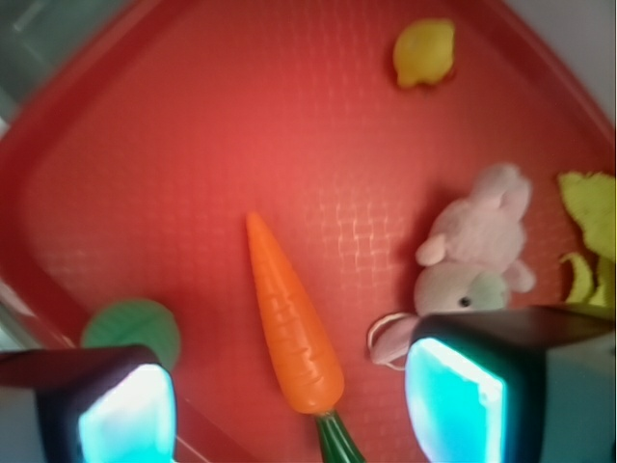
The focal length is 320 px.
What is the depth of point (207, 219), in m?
0.16
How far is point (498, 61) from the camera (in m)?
0.17
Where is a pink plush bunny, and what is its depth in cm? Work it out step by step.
Pixel: (469, 253)
Edge pixels: (374, 362), (526, 211)
Span in pixels = sqrt((526 - 374)**2 + (362 - 211)**2) = 214 px
Physical span ~ 10.0 cm
Distance from the camera = focal length * physical span / span in pixels = 320 * 10.0 / 214 = 15.0 cm
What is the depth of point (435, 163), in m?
0.17
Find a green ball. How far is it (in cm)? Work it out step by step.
Pixel: (133, 320)
Edge pixels: (94, 317), (180, 341)
Span in pixels = sqrt((180 - 94)**2 + (341 - 317)**2) = 89 px
Physical span ~ 3.7 cm
Distance from the camera = focal length * physical span / span in pixels = 320 * 3.7 / 89 = 13.3 cm
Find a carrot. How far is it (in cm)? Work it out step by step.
Pixel: (305, 362)
Edge pixels: (268, 351), (324, 330)
Span in pixels = sqrt((324 - 268)**2 + (351 - 330)**2) = 60 px
Physical span ~ 2.6 cm
Distance from the camera = focal length * physical span / span in pixels = 320 * 2.6 / 60 = 13.9 cm
